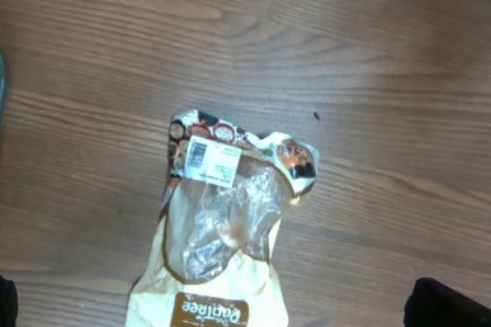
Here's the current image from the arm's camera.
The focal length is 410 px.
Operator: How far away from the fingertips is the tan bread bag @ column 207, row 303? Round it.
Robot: 30 cm
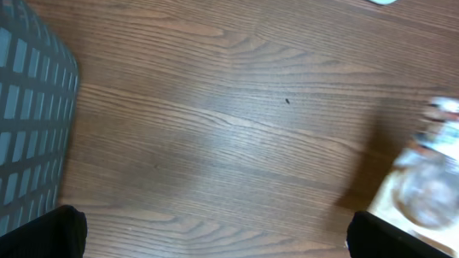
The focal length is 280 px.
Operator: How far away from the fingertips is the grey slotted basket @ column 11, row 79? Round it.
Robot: 20 cm
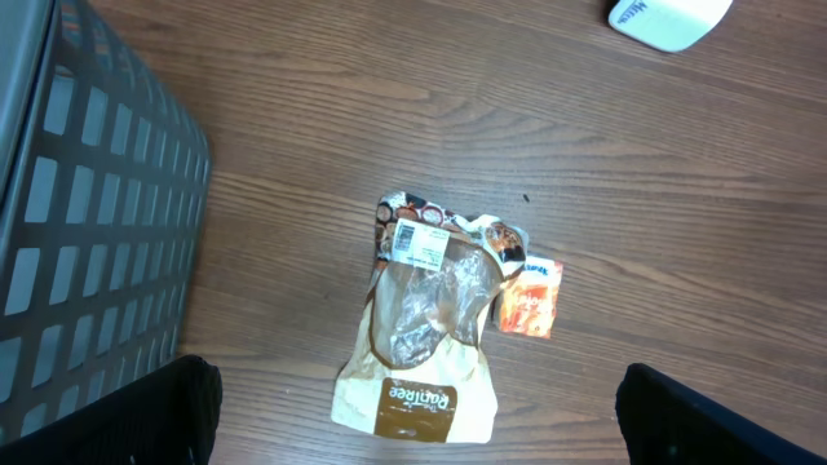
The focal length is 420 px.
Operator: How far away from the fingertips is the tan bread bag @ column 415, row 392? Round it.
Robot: 30 cm
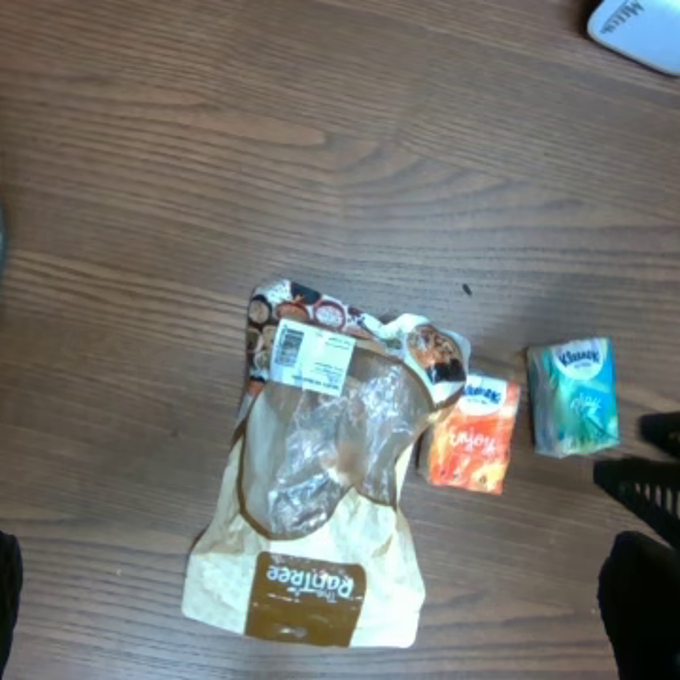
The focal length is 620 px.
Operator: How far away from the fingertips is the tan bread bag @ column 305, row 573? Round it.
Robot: 30 cm
